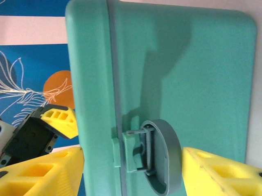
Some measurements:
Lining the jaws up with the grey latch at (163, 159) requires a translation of 1.9 centimeters right and 0.4 centimeters down.
